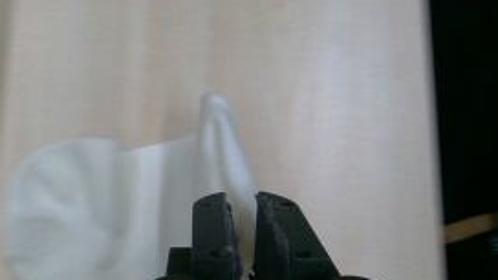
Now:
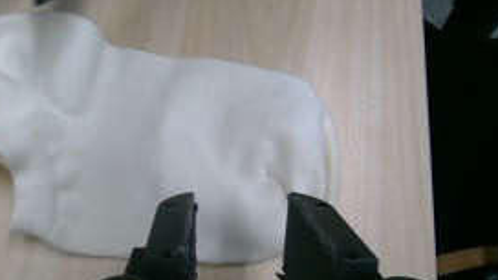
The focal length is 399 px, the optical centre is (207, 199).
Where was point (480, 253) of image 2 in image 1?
[486, 220]
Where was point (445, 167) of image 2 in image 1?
[451, 139]
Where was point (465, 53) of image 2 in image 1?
[471, 18]
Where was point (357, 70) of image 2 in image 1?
[363, 82]
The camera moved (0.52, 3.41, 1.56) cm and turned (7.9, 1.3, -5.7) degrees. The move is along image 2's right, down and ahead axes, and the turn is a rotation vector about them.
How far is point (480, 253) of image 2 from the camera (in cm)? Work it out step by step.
Match in image 1: (486, 220)
Lens distortion: small
Without the rotation = (486, 220) rotated by (-7.9, -1.3, 5.7) degrees = (472, 303)
Shift in y = 303 - 253 = 50 px
Pixels from centre = 303 - 199 = 104 px
Depth = (focal length · move down - pixels from centre · move ahead) / shift = (399 · 3.41 - 104 · 1.56) / 50 = (1360.59 - 162.24) / 50 = 1198.35 / 50 = 24.0 cm
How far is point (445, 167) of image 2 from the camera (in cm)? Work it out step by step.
Match in image 1: (451, 139)
Lens distortion: small
Without the rotation = (451, 139) rotated by (-7.9, -1.3, 5.7) degrees = (439, 218)
Shift in y = 218 - 167 = 51 px
Pixels from centre = 218 - 199 = 19 px
Depth = (focal length · move down - pixels from centre · move ahead) / shift = (399 · 3.41 - 19 · 1.56) / 51 = (1360.59 - 29.64) / 51 = 1330.95 / 51 = 26.1 cm
